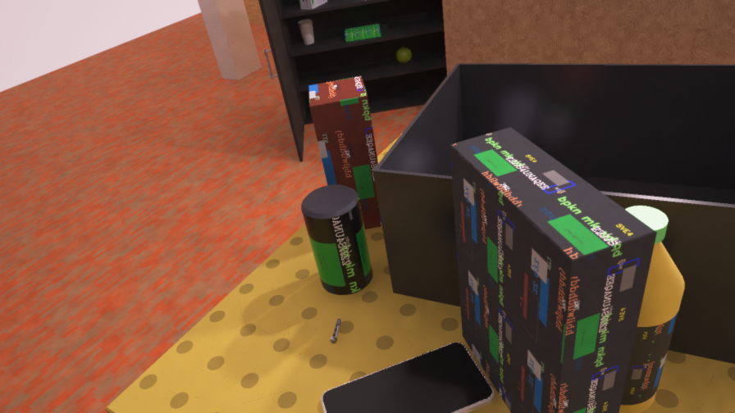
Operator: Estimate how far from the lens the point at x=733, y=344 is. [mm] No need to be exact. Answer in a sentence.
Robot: Its depth is about 457 millimetres.
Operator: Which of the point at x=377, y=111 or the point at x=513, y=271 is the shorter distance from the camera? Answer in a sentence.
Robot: The point at x=513, y=271 is closer.
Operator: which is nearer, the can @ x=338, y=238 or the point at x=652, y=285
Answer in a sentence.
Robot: I'd say the point at x=652, y=285.
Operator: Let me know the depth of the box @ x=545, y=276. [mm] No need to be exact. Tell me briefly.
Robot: Roughly 319 millimetres from the viewpoint.
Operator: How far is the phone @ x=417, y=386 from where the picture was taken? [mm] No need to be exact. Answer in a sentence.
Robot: I'd estimate 490 millimetres.
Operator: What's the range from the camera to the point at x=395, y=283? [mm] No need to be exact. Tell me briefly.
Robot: Depth: 598 millimetres.
